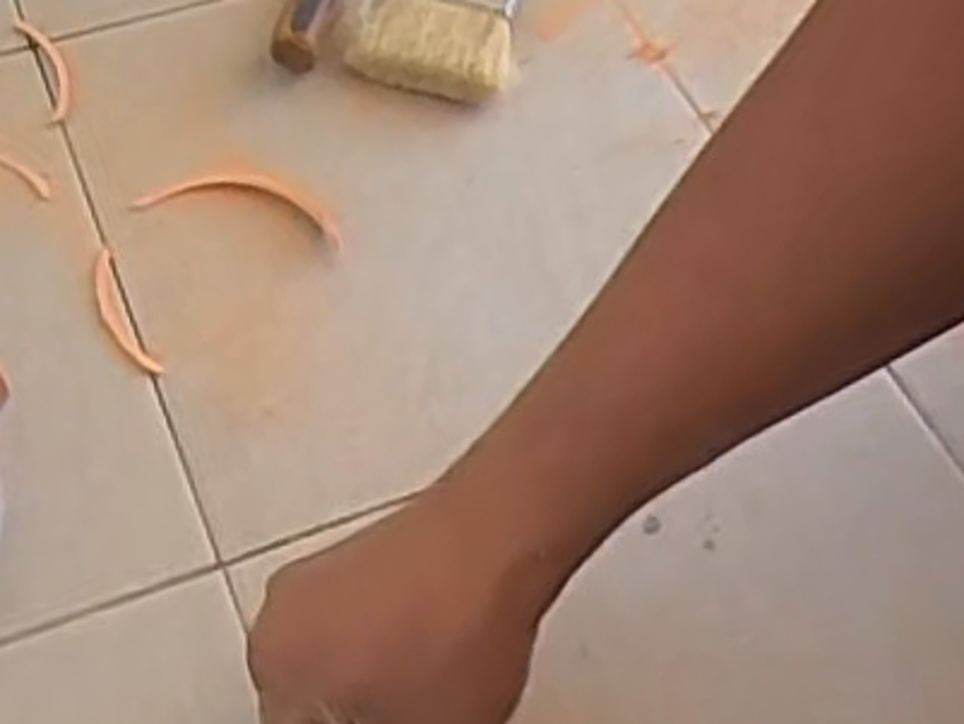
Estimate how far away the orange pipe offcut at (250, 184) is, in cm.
66.4
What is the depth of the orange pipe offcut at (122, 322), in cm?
61.2
